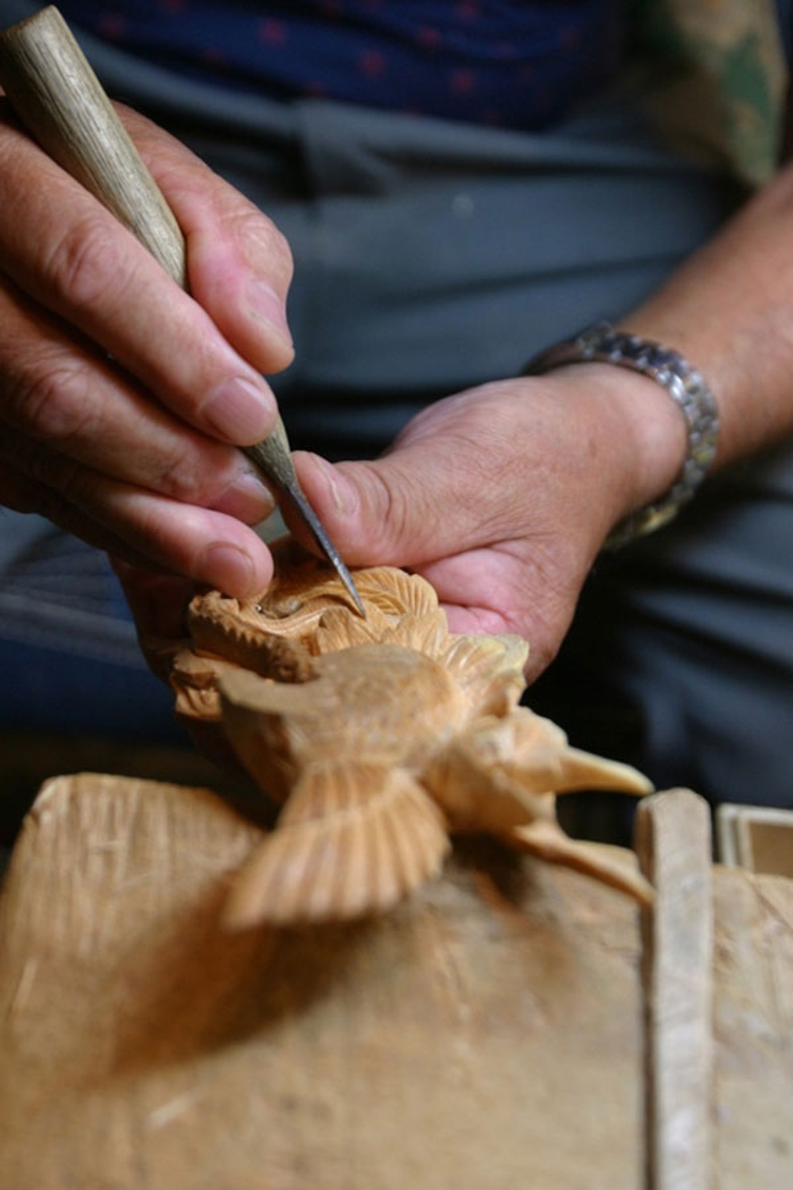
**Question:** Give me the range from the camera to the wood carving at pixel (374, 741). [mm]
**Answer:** 359

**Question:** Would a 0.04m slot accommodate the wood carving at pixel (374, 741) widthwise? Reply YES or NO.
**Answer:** NO

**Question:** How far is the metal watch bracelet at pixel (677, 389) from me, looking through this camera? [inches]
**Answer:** 21.3

